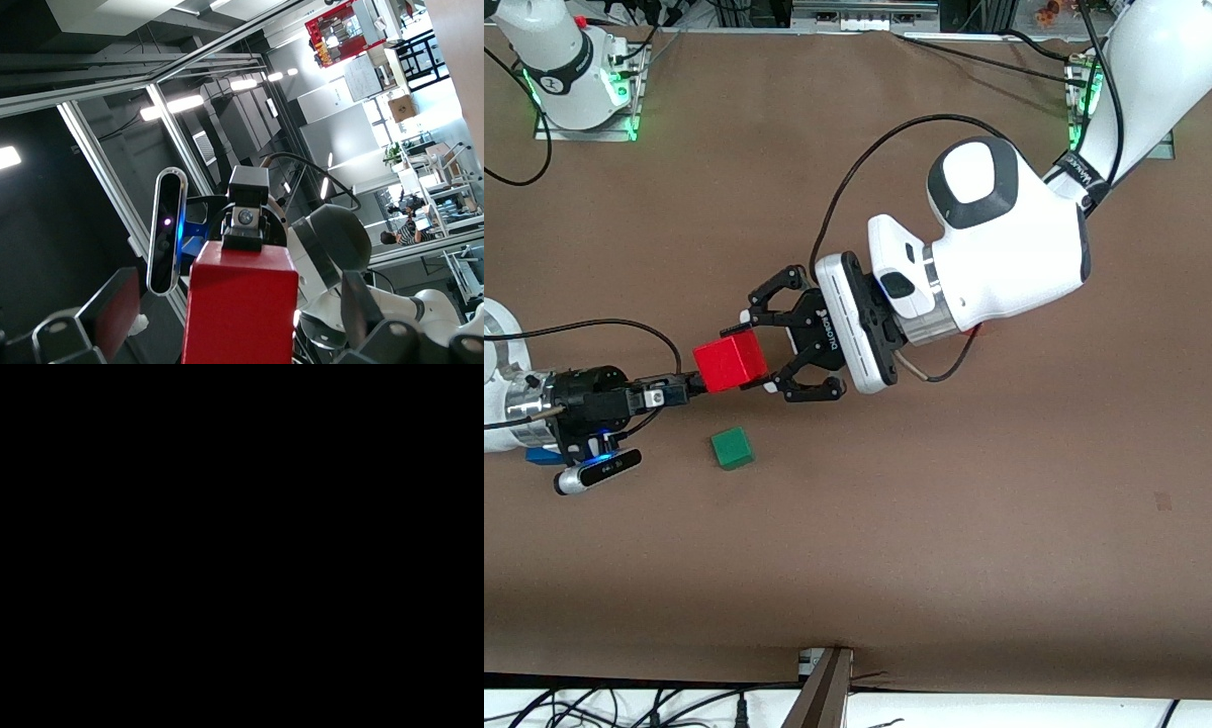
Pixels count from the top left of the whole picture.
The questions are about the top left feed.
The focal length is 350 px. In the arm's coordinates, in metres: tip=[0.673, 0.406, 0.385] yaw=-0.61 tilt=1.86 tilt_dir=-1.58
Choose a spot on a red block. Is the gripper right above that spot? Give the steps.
Red block: at (243, 310)
Spot straight below the gripper: (258, 273)
Gap right in the image ≈ 0.005 m (measured parallel to the ground, though from here the point appears left of the landing spot)
Gap up in the image ≈ 0.014 m (measured parallel to the ground, though from here the point appears below the landing spot)
Image right, in the arm's axes = (cos(yaw), sin(yaw)) = (cos(-0.61), sin(-0.61)) = (0.820, -0.573)
Image up, in the arm's axes = (-sin(yaw), cos(yaw)) = (0.573, 0.820)
Move = gap right × image right + gap up × image up = 0.005 × (0.820, -0.573) + 0.014 × (0.573, 0.820) = (0.012, 0.009) m
New position = tip + move = (0.673, 0.406) + (0.012, 0.009) = (0.685, 0.415) m
Distance to move = √(0.012² + 0.009²) = 0.015 m
Lined up (within 0.02 m)? 0.015 < 0.02, so yes
